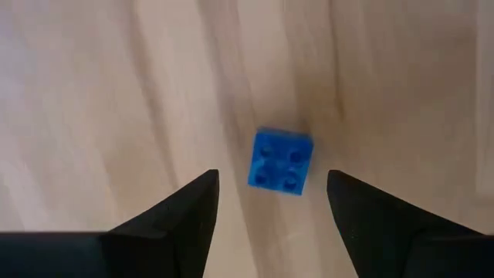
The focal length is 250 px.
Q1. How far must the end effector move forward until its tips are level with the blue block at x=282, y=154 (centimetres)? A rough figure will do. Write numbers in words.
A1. four centimetres

